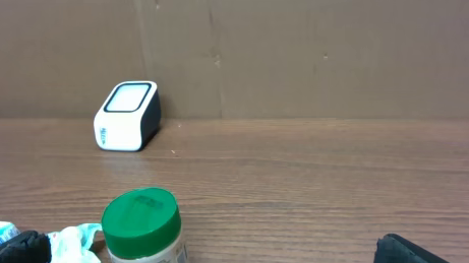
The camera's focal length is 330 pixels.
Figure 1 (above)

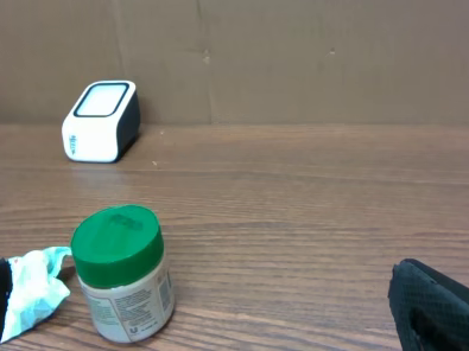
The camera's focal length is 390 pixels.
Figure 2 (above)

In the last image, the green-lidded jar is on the left.
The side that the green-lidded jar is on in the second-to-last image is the left.
